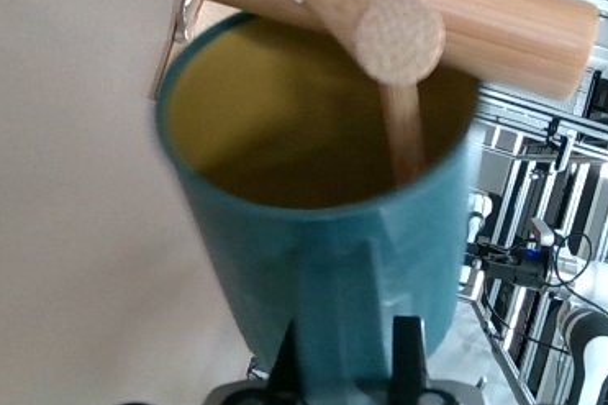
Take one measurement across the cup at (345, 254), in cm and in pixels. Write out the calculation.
Real size ≈ 6.4 cm
Edges: (201, 232), (457, 272)
Apparent size = √((457 - 201)² + (272 - 232)²) = 259 px
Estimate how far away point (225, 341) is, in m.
1.451
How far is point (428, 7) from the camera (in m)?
0.123
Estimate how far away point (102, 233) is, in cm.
61.9
